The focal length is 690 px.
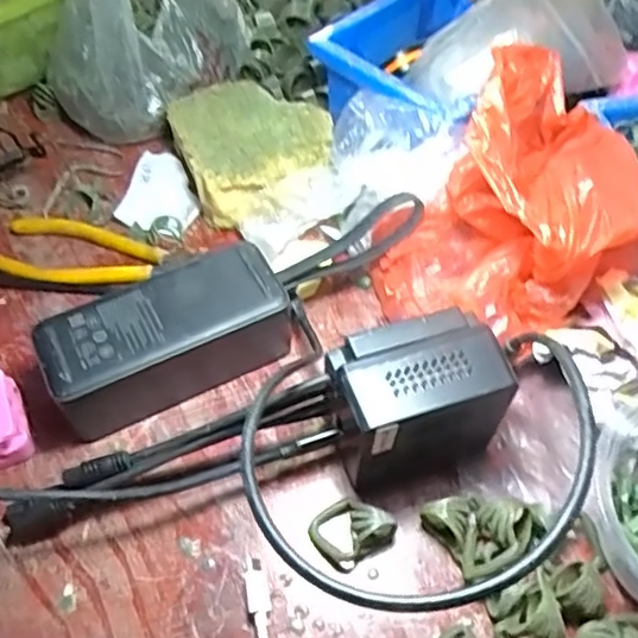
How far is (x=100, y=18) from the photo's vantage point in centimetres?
45.0

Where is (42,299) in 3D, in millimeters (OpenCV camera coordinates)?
(-175, -12, 435)

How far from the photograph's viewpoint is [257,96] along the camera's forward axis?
488 millimetres

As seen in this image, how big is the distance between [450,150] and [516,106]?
0.062 metres

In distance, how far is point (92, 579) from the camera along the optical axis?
33.3 centimetres

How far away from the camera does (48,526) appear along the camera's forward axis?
1.131ft

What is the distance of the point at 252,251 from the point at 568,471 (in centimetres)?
20.6

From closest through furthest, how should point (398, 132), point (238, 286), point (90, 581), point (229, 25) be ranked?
point (90, 581) → point (238, 286) → point (398, 132) → point (229, 25)

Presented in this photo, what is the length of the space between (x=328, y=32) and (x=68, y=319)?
26.7cm

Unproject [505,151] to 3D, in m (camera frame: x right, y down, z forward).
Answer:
(0.092, -0.083, 0.343)

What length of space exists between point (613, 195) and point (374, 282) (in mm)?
144

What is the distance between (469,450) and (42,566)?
22.3 centimetres

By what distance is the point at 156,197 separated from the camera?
485mm

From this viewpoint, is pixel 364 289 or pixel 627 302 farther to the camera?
pixel 364 289

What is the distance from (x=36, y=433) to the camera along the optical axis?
1.252ft

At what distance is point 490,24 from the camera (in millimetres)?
398

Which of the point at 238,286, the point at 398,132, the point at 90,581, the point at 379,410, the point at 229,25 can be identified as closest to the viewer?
the point at 379,410

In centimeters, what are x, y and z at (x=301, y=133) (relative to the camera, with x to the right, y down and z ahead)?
(-1.2, -12.3, 46.0)

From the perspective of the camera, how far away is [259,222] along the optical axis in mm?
447

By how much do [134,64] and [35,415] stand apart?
24.5 cm

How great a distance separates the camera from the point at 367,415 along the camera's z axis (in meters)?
0.300

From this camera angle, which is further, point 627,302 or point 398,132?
point 398,132
